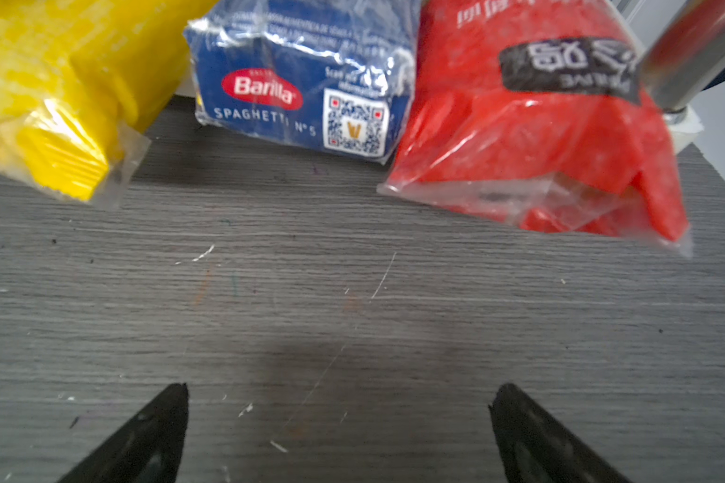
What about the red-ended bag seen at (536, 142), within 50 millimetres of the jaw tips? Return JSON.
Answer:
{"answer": false}
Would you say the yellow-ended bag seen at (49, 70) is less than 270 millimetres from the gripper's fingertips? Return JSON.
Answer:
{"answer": true}
